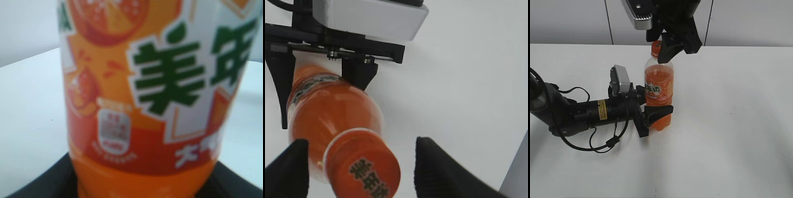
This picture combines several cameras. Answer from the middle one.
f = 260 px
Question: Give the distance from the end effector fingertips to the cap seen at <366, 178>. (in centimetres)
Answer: approx. 1.6 centimetres

